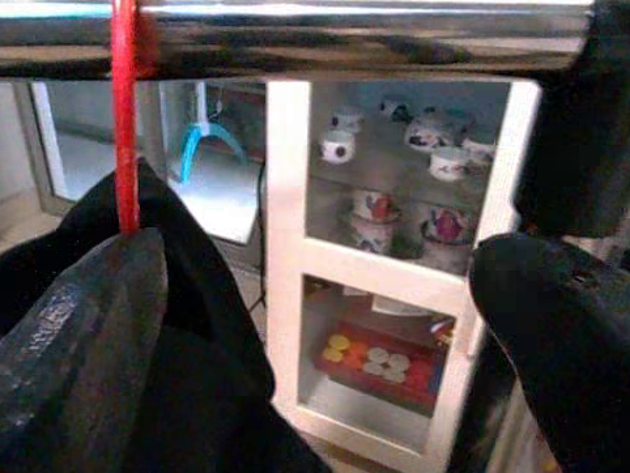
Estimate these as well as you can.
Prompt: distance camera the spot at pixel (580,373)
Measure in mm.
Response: The camera is 75 millimeters from the spot at pixel (580,373).

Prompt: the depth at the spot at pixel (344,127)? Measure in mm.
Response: Somewhere near 760 millimeters.

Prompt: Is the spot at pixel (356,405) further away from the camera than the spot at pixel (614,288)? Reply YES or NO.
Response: YES

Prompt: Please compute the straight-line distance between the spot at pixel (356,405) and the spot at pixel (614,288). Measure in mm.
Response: My estimate is 939 millimeters.

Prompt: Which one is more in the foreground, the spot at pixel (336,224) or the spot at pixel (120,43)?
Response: Should be the spot at pixel (120,43).

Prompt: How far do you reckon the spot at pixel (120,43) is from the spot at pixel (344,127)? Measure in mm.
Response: Somewhere around 692 millimeters.

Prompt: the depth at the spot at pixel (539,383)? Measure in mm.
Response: It's 84 millimeters away.

